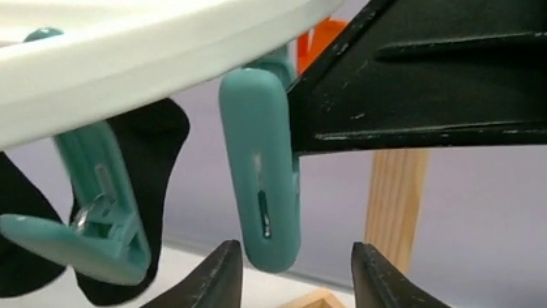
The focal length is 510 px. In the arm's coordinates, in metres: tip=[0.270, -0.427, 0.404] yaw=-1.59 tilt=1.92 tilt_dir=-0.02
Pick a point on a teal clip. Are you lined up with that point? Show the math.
Teal clip: pixel (260, 181)
Spot straight below the gripper: (301, 258)
Error right in the image ≈ -0.011 m
Error up in the image ≈ -0.012 m (measured in the arm's xy plane; from this camera angle, the point appears above the landing spot)
Image right, in the arm's axes = (cos(yaw), sin(yaw)) = (cos(-1.59), sin(-1.59)) = (-0.019, -1.000)
Image up, in the arm's axes = (-sin(yaw), cos(yaw)) = (1.000, -0.019)
Move = error right × image right + error up × image up = -0.011 × (-0.019, -1.000) + (-0.012) × (1.000, -0.019) = (-0.012, 0.011) m
Target = tip + move = (0.270, -0.427) + (-0.012, 0.011) = (0.258, -0.416) m
Length of the move = √((-0.012)² + 0.011²) = 0.016 m
Lined up (within 0.02 m)? 0.016 < 0.02, so yes
